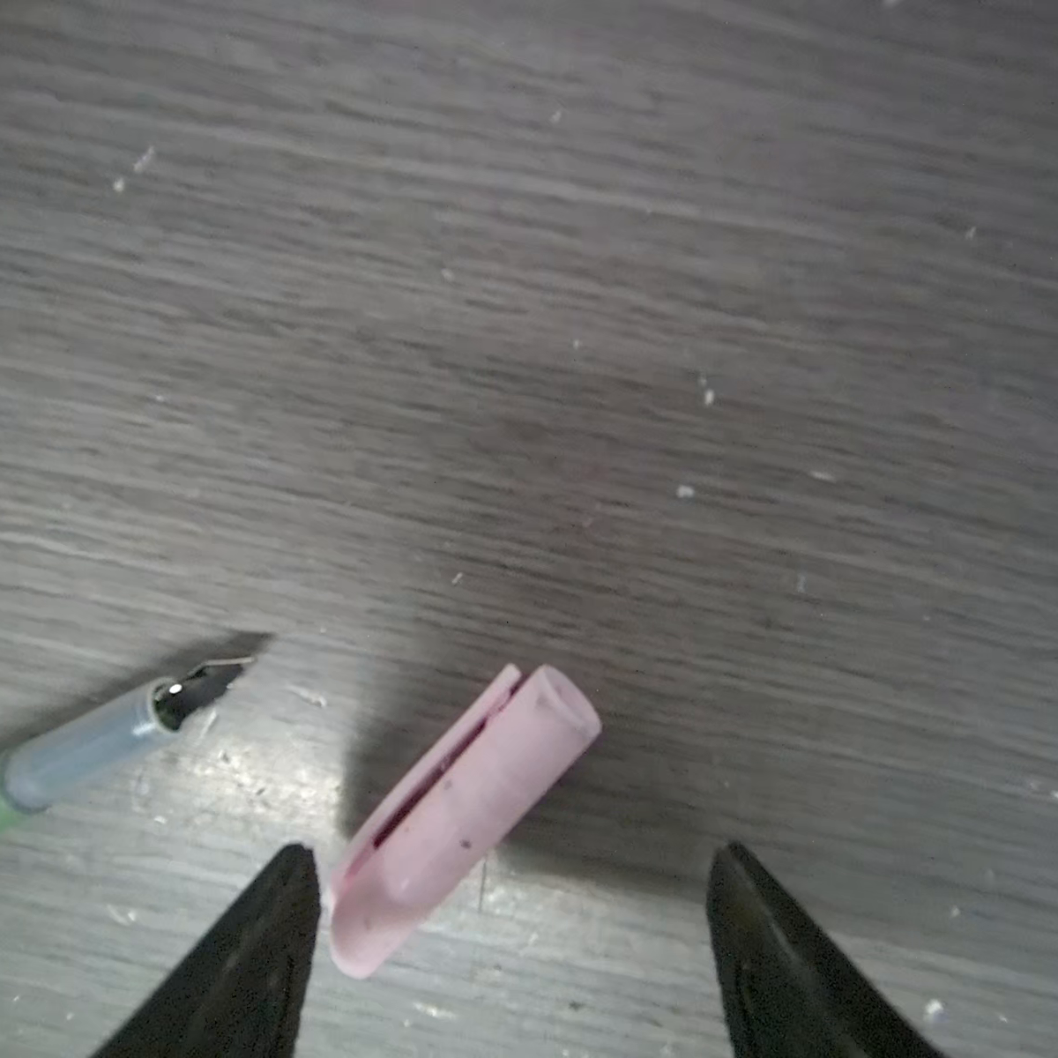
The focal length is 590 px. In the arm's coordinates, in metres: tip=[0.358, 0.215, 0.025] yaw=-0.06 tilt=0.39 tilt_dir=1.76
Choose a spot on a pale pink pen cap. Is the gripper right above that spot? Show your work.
Pale pink pen cap: pixel (527, 729)
Where the gripper would land: (515, 836)
Error right in the picture ≈ 0.003 m
Error up in the picture ≈ 0.019 m
Picture right, in the arm's axes = (cos(yaw), sin(yaw)) = (cos(-0.06), sin(-0.06)) = (0.998, -0.060)
Picture up, in the arm's axes = (-sin(yaw), cos(yaw)) = (0.060, 0.998)
Move = error right × picture right + error up × picture up = 0.003 × (0.998, -0.060) + 0.019 × (0.060, 0.998) = (0.004, 0.019) m
New position = tip + move = (0.358, 0.215) + (0.004, 0.019) = (0.362, 0.234) m
Distance to move = √(0.004² + 0.019²) = 0.019 m
Lined up (within 0.02 m)? 0.019 < 0.02, so yes
